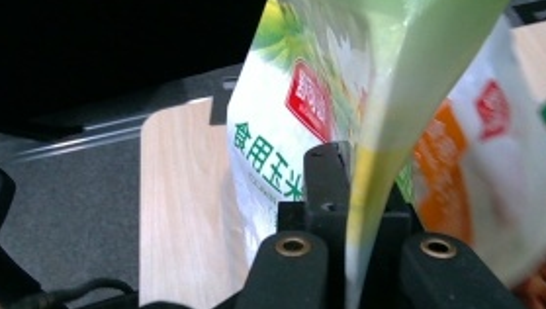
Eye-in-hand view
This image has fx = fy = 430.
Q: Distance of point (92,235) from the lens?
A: 114.3 cm
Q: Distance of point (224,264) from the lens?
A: 36.1 cm
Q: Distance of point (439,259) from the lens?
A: 6.7 cm
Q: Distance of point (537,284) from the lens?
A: 23.9 cm
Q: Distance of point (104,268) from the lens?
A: 109.2 cm
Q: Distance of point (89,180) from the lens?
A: 123.3 cm
